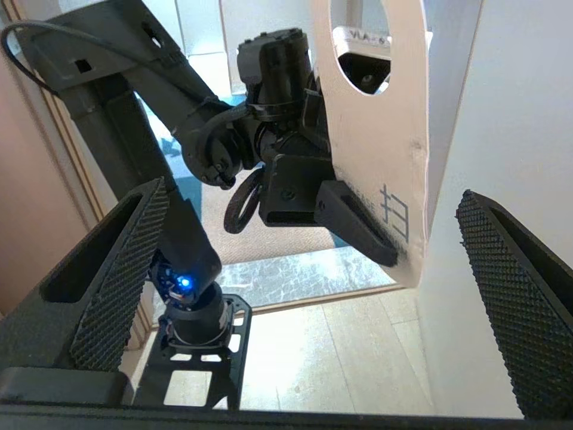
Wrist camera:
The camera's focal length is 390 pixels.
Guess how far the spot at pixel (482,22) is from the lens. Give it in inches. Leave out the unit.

28.6

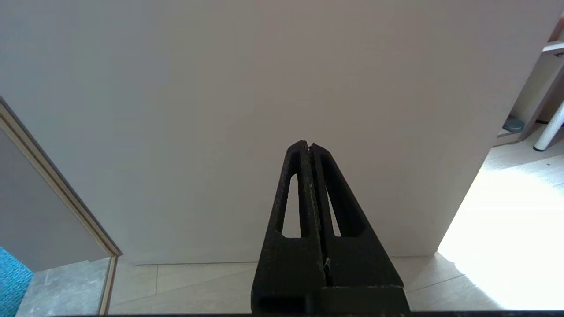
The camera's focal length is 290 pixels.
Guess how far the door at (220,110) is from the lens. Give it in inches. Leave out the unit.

20.6

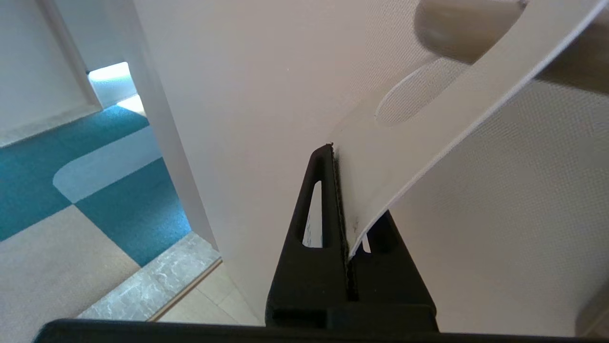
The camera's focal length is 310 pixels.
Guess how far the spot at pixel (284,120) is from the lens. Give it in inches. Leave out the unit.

13.2

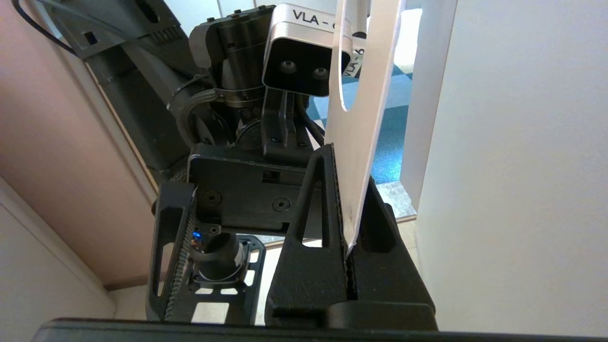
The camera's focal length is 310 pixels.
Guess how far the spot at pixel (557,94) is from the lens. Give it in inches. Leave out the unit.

14.7

